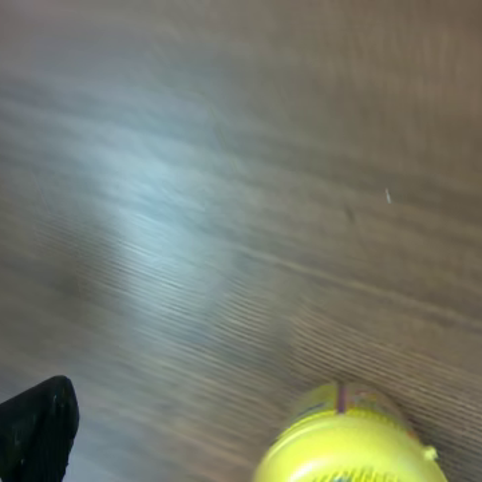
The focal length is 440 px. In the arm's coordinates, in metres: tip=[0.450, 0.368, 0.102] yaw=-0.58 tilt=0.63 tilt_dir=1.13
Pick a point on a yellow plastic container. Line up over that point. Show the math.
Yellow plastic container: pixel (348, 441)
Where the gripper would land: (310, 361)
Error right in the picture ~ 0.014 m
Error up in the picture ~ -0.012 m
Picture right, in the arm's axes = (cos(yaw), sin(yaw)) = (cos(-0.58), sin(-0.58)) = (0.836, -0.548)
Picture up, in the arm's axes = (-sin(yaw), cos(yaw)) = (0.548, 0.836)
Move = error right * picture right + error up * picture up = 0.014 * (0.836, -0.548) + (-0.012) * (0.548, 0.836) = (0.005, -0.018) m
Goal = tip + move = (0.450, 0.368) + (0.005, -0.018) = (0.455, 0.350) m
Distance to move = sqrt(0.005**2 + (-0.018)**2) = 0.019 m
Lined up already (within 0.02 m)? 0.019 < 0.02, so yes
